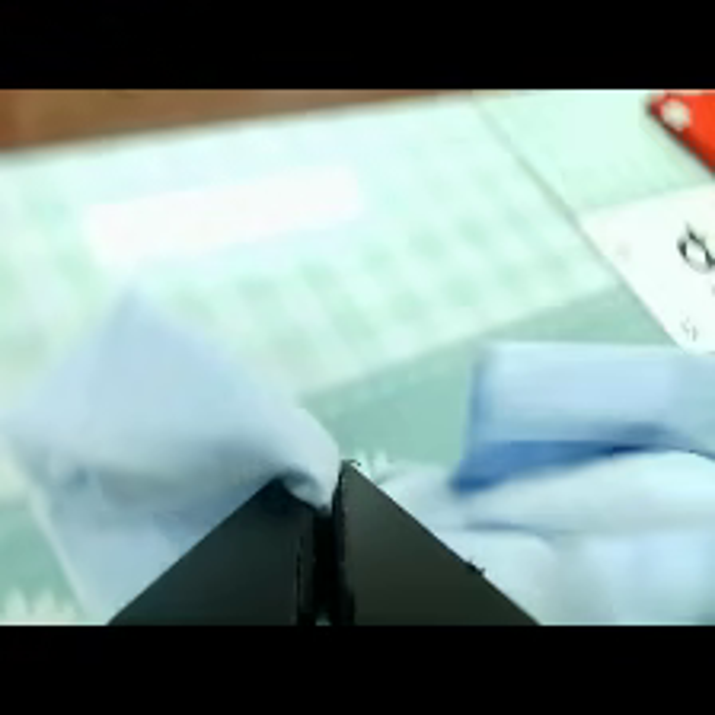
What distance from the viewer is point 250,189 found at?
821 mm

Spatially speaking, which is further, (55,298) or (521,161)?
(521,161)

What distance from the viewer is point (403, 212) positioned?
2.872ft

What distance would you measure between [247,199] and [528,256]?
339 mm

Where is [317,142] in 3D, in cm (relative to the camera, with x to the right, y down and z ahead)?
(-1.8, -26.5, 89.3)

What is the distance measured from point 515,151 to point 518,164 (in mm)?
23

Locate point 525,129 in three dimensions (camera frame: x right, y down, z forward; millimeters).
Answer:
(259, -326, 1036)

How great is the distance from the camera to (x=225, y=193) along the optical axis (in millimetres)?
807

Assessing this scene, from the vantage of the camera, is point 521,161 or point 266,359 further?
point 521,161

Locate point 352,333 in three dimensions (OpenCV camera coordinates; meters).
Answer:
(0.019, -0.036, 0.769)

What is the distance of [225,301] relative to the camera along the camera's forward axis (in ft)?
2.42

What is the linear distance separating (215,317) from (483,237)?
0.35m

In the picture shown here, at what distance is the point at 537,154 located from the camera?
1015 millimetres

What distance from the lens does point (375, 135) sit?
0.93m

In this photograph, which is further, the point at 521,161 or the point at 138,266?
the point at 521,161

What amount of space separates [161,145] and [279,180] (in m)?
0.13

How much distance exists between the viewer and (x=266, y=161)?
0.85 m

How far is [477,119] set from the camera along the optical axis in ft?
3.32

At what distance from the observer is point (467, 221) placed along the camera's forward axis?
35.53 inches

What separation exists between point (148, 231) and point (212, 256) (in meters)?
0.07

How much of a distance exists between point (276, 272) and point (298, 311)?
0.05 m
